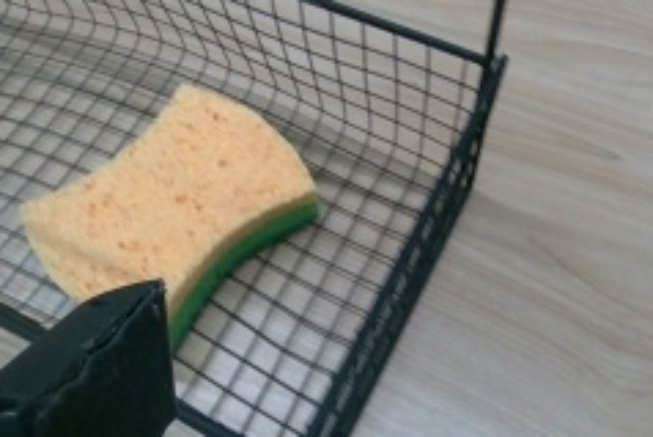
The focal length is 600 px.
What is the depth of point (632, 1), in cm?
31.6
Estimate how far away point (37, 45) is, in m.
0.303
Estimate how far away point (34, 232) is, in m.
0.219
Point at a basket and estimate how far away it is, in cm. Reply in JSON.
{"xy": [94, 20], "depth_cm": 31.0}
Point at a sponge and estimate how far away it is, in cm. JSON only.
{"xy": [201, 193], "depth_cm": 22.6}
